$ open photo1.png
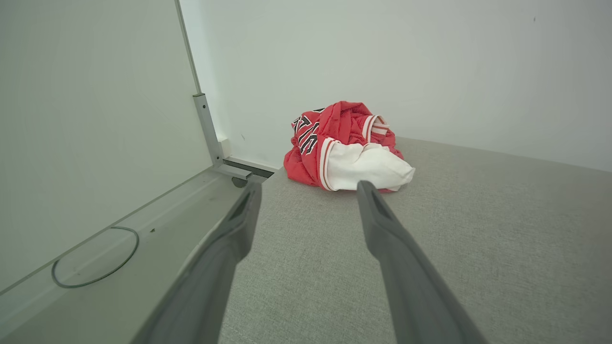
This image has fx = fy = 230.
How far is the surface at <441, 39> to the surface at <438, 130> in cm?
22.1 centimeters
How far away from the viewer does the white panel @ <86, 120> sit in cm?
Somewhere near 59.7 centimeters.
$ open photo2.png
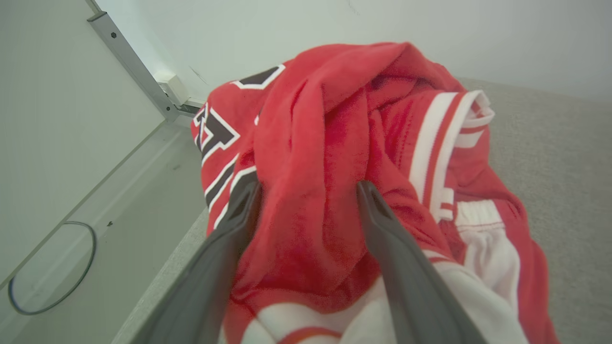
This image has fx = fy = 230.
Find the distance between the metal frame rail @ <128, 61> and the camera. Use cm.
Somewhere near 56.0 centimeters.
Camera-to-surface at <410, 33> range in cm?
The surface at <410, 33> sits about 34.5 centimeters away.
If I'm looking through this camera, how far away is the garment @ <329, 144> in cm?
Somewhere near 10.0 centimeters.
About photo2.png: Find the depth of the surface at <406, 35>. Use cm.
Its depth is about 34.9 centimeters.
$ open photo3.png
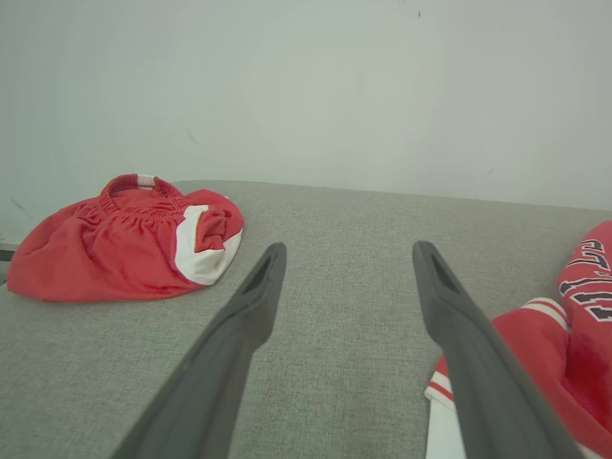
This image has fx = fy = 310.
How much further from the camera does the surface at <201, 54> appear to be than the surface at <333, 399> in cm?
My estimate is 37.5 centimeters.
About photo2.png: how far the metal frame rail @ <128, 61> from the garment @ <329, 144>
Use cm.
Best guess: 70.7 centimeters.
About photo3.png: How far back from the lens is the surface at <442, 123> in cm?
Somewhere near 53.5 centimeters.
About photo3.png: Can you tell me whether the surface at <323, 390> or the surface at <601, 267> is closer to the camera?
The nearer one is the surface at <323, 390>.
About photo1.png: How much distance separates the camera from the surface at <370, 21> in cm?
Estimated at 58.1 centimeters.
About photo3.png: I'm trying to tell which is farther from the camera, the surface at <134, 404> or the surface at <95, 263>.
Looks like the surface at <95, 263>.
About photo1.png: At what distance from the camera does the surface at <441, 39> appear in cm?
It's 53.3 centimeters away.
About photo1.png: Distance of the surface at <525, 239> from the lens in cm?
I'd say 24.8 centimeters.
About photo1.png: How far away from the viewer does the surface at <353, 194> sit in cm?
Looks like 34.0 centimeters.
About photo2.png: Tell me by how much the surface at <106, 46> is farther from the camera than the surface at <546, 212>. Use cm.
It's 38.0 centimeters farther away.
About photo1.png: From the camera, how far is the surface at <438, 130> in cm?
Close to 62.2 centimeters.
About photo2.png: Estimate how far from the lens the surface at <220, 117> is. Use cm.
The camera is 12.5 centimeters from the surface at <220, 117>.
